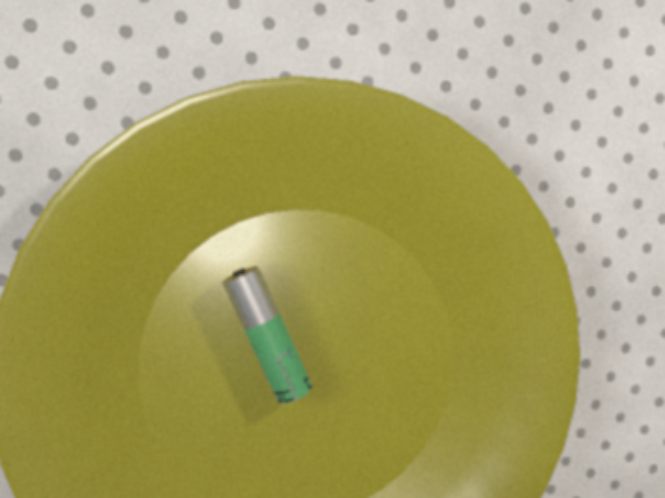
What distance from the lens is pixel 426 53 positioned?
0.852 feet

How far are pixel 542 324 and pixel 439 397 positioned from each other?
1.96 inches

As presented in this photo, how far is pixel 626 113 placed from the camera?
27.8 cm

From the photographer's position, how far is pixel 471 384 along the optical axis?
10.59 inches

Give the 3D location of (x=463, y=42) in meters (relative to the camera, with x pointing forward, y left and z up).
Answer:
(0.262, -0.050, 0.079)

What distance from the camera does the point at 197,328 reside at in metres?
0.25

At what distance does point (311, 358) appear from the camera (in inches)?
10.17

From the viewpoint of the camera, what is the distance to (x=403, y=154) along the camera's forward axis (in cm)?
24.6

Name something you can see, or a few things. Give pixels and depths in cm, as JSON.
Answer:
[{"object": "plate", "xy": [377, 328], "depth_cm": 26.2}, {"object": "battery", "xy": [266, 334], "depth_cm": 24.0}]

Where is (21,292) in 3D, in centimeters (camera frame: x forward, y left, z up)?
(22.0, 10.1, -1.4)

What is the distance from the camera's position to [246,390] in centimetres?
25.5

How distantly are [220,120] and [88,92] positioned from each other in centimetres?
4.9

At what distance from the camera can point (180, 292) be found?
0.25 meters
